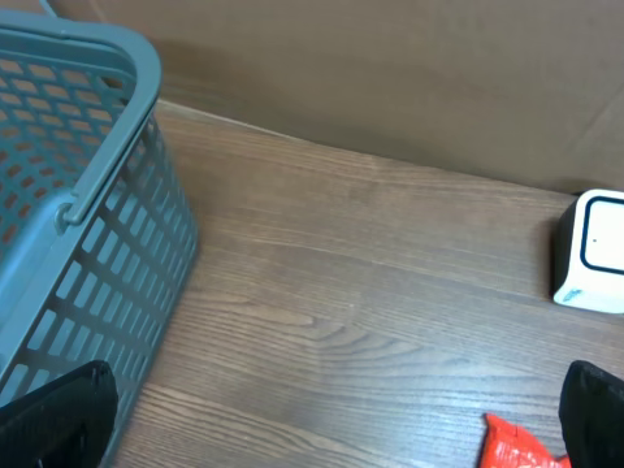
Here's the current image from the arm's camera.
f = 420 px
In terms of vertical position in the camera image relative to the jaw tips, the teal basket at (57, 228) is further up.
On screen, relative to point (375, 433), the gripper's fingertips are higher.
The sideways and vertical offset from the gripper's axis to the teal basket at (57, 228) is 18 cm left and 5 cm down.
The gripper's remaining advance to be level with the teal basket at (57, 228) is 18 cm.
